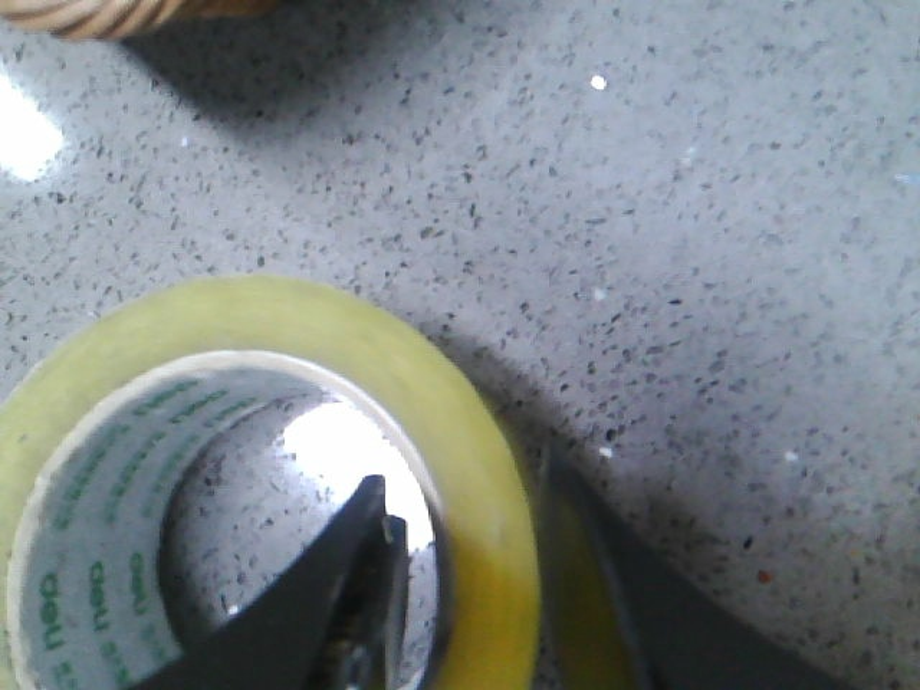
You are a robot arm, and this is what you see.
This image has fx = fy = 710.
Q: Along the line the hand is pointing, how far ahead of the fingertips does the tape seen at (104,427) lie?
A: 0.020 metres.
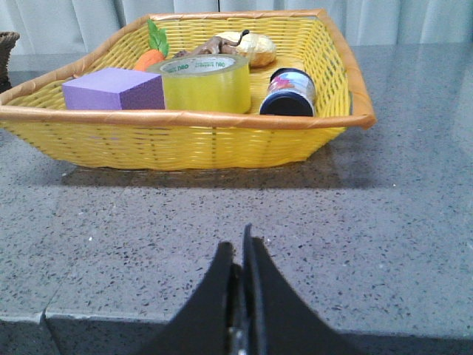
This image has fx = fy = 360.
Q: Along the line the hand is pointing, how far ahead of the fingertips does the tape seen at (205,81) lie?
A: 0.262 metres.
